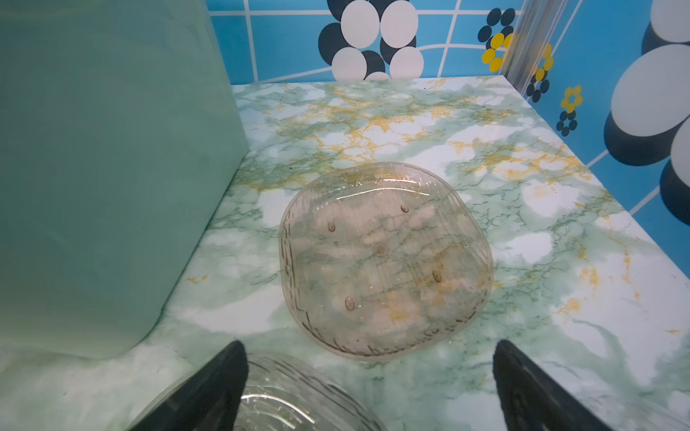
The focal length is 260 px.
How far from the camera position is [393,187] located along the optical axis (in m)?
0.24

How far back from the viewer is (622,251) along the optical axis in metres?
0.19

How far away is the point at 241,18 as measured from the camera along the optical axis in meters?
0.36

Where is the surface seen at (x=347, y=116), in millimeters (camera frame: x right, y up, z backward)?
(5, 119, -325)

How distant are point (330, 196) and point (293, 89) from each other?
21.1 cm

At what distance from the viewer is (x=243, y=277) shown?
0.19m

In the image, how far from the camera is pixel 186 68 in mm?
179

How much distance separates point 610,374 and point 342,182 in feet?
0.75

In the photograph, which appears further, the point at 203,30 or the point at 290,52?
the point at 290,52

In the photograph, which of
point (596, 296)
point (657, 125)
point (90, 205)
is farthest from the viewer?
point (657, 125)

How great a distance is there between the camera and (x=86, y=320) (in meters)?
0.14

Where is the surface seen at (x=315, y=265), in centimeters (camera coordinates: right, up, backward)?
(-2.1, -3.5, -19.6)

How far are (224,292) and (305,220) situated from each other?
7.9 cm

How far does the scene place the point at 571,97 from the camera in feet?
1.04

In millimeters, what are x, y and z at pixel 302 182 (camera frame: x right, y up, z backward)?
(-41, 31, -254)

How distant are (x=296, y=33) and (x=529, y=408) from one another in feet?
1.48

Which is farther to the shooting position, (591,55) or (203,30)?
(591,55)

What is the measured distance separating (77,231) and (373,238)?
169 millimetres

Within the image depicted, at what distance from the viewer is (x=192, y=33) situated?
180 mm

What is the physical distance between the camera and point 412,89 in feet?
1.21

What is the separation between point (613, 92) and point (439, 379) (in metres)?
0.35

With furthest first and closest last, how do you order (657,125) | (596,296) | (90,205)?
(657,125) > (596,296) > (90,205)
